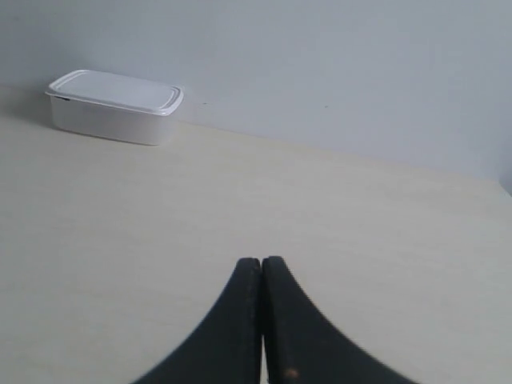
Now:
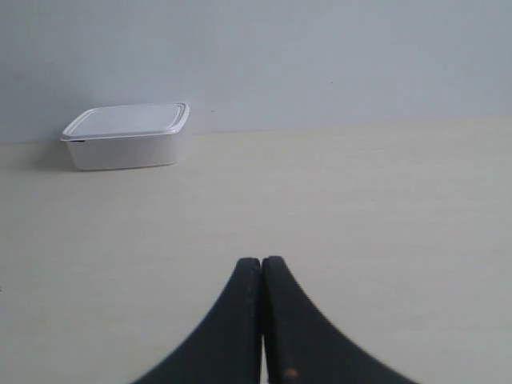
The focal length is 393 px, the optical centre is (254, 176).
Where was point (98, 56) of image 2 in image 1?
[104, 19]
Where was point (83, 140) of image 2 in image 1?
[68, 99]
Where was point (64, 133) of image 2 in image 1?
[50, 86]
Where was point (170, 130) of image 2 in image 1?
[161, 111]
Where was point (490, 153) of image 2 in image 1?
[457, 207]
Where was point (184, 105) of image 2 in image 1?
[179, 90]
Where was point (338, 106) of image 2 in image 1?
[328, 128]
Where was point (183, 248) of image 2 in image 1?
[149, 231]
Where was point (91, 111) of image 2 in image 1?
[82, 72]
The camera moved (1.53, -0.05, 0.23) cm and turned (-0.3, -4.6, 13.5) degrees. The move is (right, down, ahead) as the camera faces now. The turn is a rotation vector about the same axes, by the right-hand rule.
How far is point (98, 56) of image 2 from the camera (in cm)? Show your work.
Same point in image 1: (104, 19)
Lens distortion: small
Corrected for the turn = (104, 19) rotated by (0.3, 4.6, -13.5) degrees = (107, 56)
Shift in x = 107 - 98 = 9 px, too small to triangulate
Depth ~ 66.5 cm
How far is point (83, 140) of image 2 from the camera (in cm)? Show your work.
Same point in image 1: (68, 99)
Lens distortion: small
Corrected for the turn = (68, 99) rotated by (0.3, 4.6, -13.5) degrees = (92, 140)
Shift in x = 92 - 83 = 9 px, too small to triangulate
Depth ~ 60.0 cm
